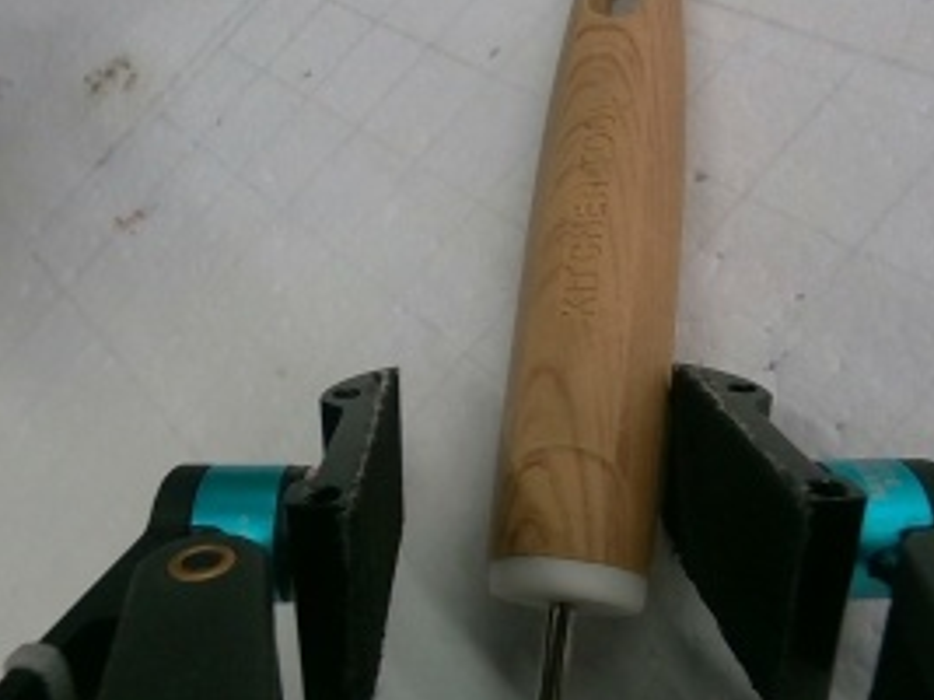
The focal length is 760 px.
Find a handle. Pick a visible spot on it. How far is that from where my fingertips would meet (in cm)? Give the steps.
Where the fingertips would meet: at (518, 459), depth ≈ 11.2 cm
Handle: at (599, 285), depth ≈ 11.2 cm
Ahead = object depth − fingertip depth = 11.2 − 11.2 = 0.0 cm
Right of the fingertips ≈ 1.2 cm
Down from the fingertips ≈ -2.6 cm
Distance = √(ahead² + right² + down²) = √(0.0² + 1.2² + (-2.6)²) = 2.9 cm
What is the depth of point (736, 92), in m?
0.129
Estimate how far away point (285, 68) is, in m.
0.181
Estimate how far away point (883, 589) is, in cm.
7.1
